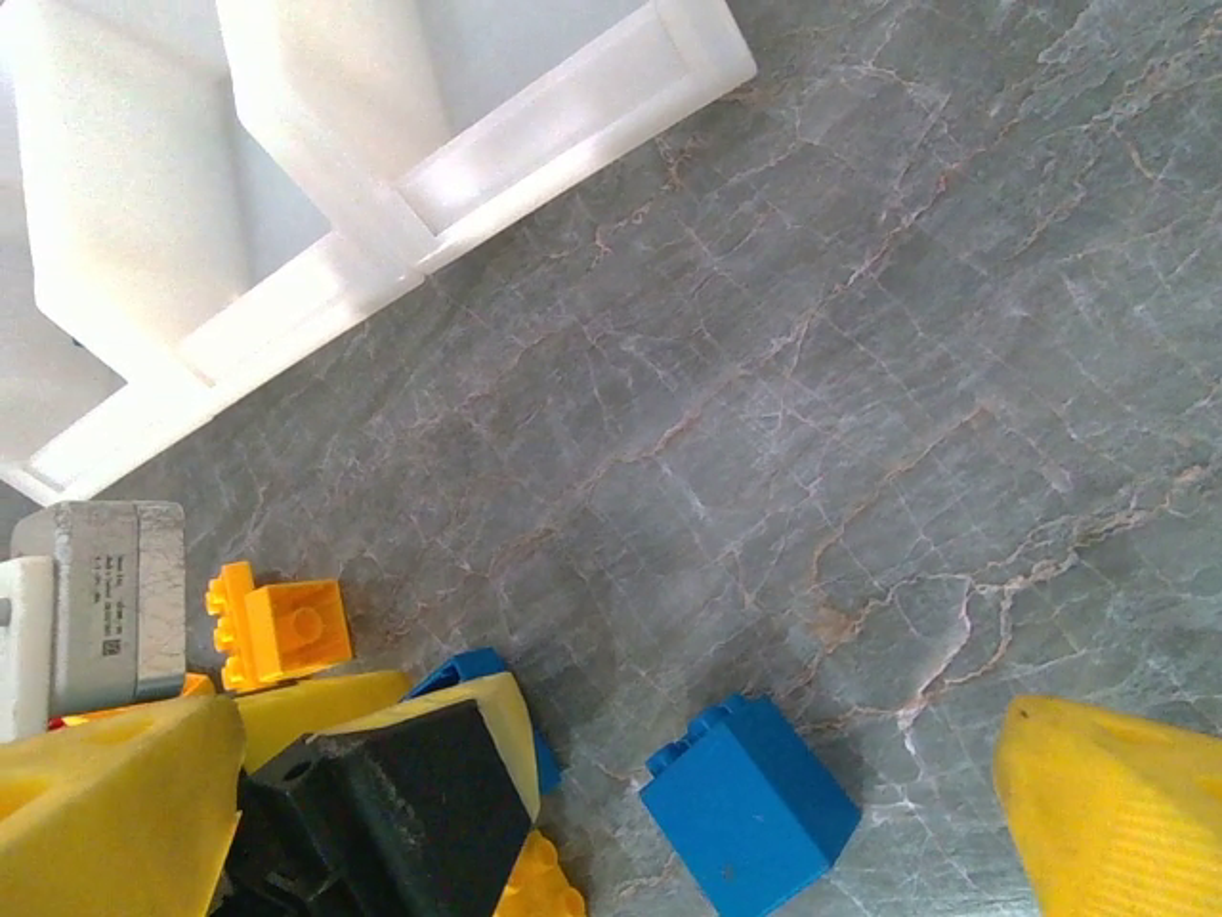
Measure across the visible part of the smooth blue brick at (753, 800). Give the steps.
Physical span ~ 4.2 cm
Edges: (679, 853), (816, 756)
Span in the image = sqrt((816 - 679)**2 + (853 - 756)**2) = 168 px
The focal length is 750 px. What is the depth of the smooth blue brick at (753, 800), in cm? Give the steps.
Distance from the camera = focal length * physical span / span in the image = 750 * 4.2 / 168 = 18.8 cm
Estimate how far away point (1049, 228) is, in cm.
17.8
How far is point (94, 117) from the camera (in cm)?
29.0
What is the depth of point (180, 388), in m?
0.285
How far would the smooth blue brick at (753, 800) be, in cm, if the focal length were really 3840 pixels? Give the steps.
Distance from the camera = focal length * physical span / span in the image = 3840 * 4.2 / 168 = 96.0 cm
